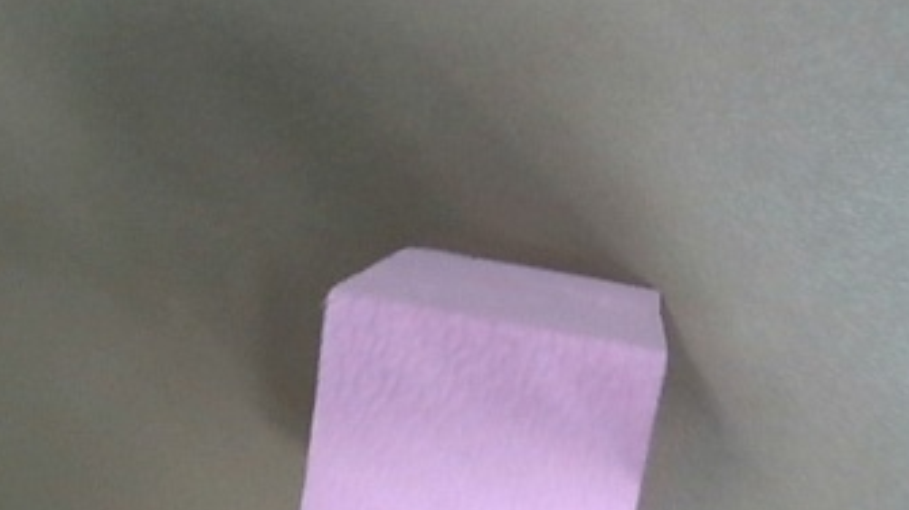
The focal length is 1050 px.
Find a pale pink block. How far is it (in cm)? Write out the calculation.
Pixel: (487, 397)
Edges: (313, 424), (639, 484)
Span in pixels = sqrt((639 - 313)^2 + (484 - 424)^2) = 331 px
Actual span: about 5.8 cm
Depth = focal length * actual span / span in pixels = 1050 * 5.8 / 331 = 18.4 cm
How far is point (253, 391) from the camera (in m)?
0.25
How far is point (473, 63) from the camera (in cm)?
23.7
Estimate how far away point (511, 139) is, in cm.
23.9
